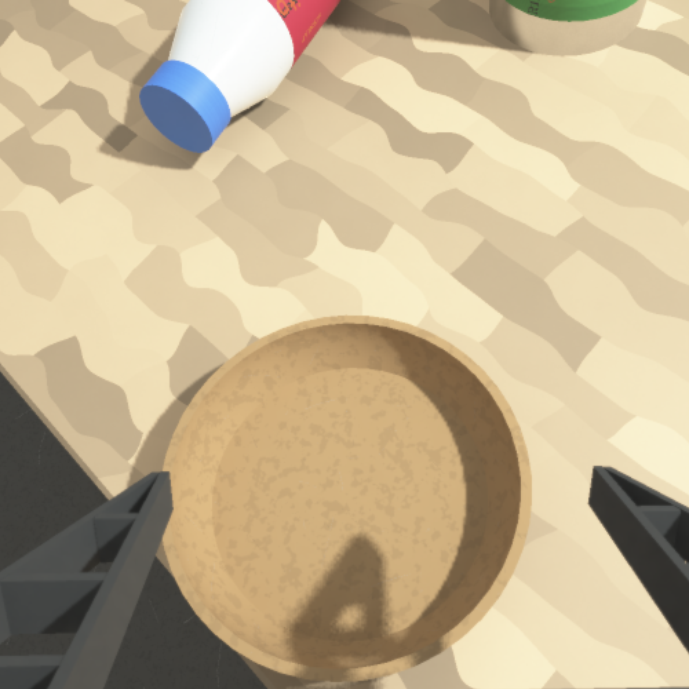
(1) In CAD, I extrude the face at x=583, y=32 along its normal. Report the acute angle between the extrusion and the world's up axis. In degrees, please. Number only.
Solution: 90
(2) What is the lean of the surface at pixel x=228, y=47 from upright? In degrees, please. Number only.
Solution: 47
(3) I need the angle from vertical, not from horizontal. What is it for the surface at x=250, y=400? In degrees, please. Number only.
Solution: 35
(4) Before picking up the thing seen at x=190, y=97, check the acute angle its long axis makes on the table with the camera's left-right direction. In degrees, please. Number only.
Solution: 63
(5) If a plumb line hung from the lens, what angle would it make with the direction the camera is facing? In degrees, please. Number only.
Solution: 29
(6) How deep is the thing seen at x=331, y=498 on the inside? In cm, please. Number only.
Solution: 1.6
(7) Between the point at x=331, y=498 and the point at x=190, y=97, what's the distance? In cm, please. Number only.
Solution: 14.4
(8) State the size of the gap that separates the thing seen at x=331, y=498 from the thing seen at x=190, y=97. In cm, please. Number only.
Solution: 8.6
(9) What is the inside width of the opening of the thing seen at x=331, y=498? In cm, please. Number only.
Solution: 9.4
